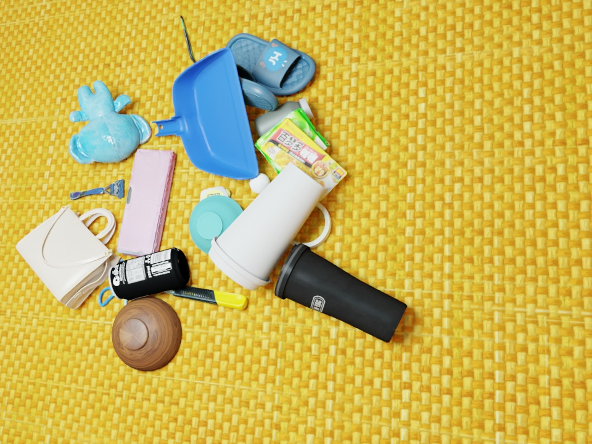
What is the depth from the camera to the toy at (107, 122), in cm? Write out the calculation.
Edges: (100, 80), (100, 162)
True size parallel to the image plane ≈ 17.9 cm
Size in the image = 162 − 80 = 82 px
Focal length ≈ 570 px
Distance from the camera = focal length × true size / size in the image = 570 × 17.9 / 82 = 124.4 cm
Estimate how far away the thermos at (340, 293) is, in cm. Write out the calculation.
Edges: (282, 267), (398, 326)
True size parallel to the image plane ≈ 22.6 cm
Size in the image = √((398 − 282)² + (326 − 267)²) = 130 px
Distance from the camera = focal length × true size / size in the image = 570 × 22.6 / 130 = 99.1 cm
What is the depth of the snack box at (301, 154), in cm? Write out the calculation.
Edges: (267, 132), (331, 190)
True size parallel to the image plane ≈ 16.1 cm
Size in the image = √((331 − 267)² + (190 − 132)²) = 86 px
Distance from the camera = focal length × true size / size in the image = 570 × 16.1 / 86 = 106.7 cm
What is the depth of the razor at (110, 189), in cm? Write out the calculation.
Edges: (70, 198), (124, 185)
True size parallel to the image plane ≈ 12.5 cm
Size in the image = √((124 − 70)² + (198 − 185)²) = 56 px
Distance from the camera = focal length × true size / size in the image = 570 × 12.5 / 56 = 127.2 cm
